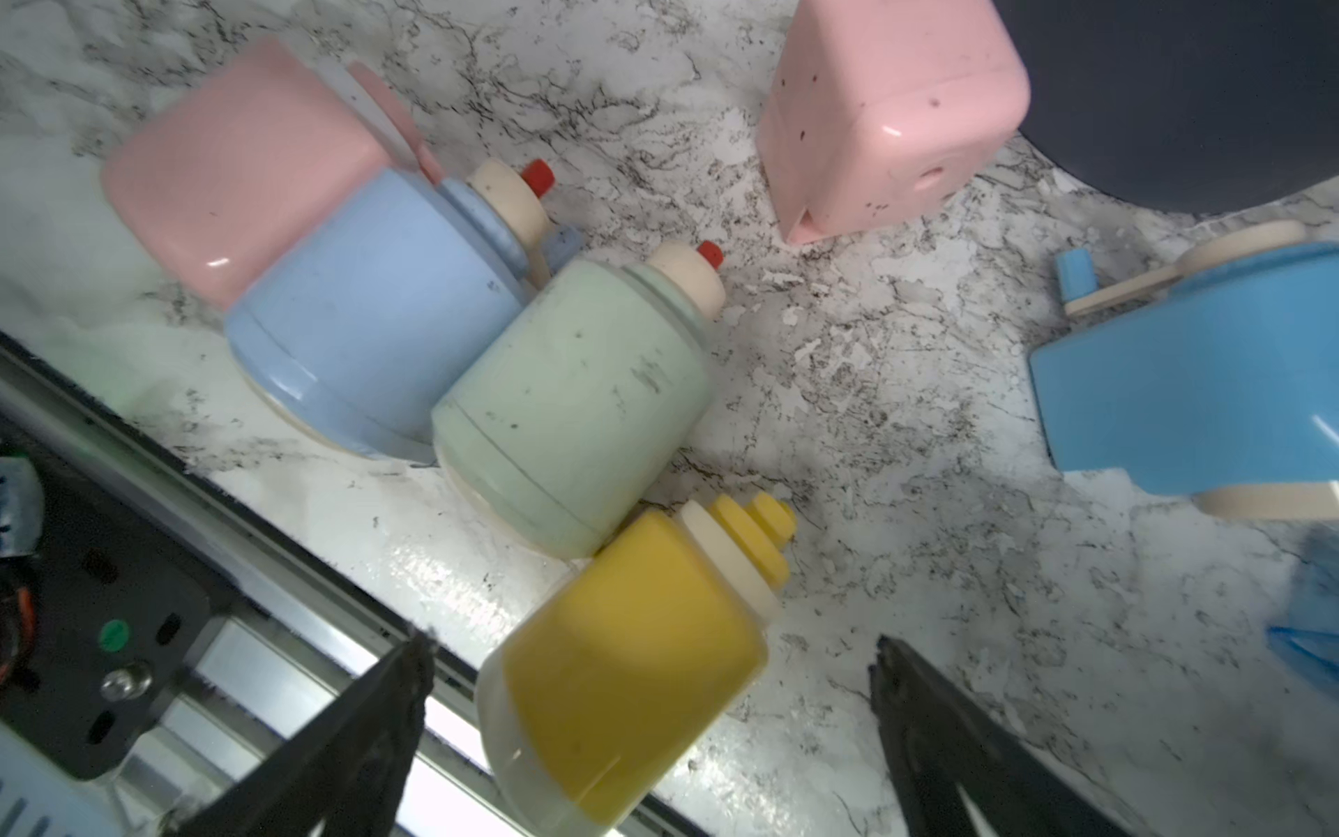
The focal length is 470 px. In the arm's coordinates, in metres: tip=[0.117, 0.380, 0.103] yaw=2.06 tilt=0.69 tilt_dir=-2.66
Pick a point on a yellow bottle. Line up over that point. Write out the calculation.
Yellow bottle: pixel (621, 669)
Spot straight below the gripper: (655, 665)
Error right in the image: about -0.007 m
Error up in the image: about -0.001 m
Image right, in the arm's axes = (cos(yaw), sin(yaw)) = (cos(2.06), sin(2.06)) = (-0.470, 0.883)
Image up, in the arm's axes = (-sin(yaw), cos(yaw)) = (-0.883, -0.470)
Move = error right * image right + error up * image up = -0.007 * (-0.470, 0.883) + (-0.001) * (-0.883, -0.470) = (0.004, -0.006) m
Target = tip + move = (0.117, 0.380) + (0.004, -0.006) = (0.121, 0.374) m
Length of the move = sqrt(0.004^2 + (-0.006)^2) = 0.007 m
Lined up before the move (within 0.02 m)? 0.007 < 0.02, so yes
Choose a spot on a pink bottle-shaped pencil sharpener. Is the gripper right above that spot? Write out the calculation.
Pink bottle-shaped pencil sharpener: pixel (895, 109)
Spot straight below the gripper: (655, 665)
Error right in the image: about 0.068 m
Error up in the image: about 0.137 m
Image right, in the arm's axes = (cos(yaw), sin(yaw)) = (cos(2.06), sin(2.06)) = (-0.470, 0.883)
Image up, in the arm's axes = (-sin(yaw), cos(yaw)) = (-0.883, -0.470)
Move = error right * image right + error up * image up = 0.068 * (-0.470, 0.883) + 0.137 * (-0.883, -0.470) = (-0.153, -0.004) m
Target = tip + move = (0.117, 0.380) + (-0.153, -0.004) = (-0.036, 0.376) m
Length of the move = sqrt((-0.153)^2 + (-0.004)^2) = 0.153 m
Lined up (within 0.02 m)? 0.153 >= 0.02, so no
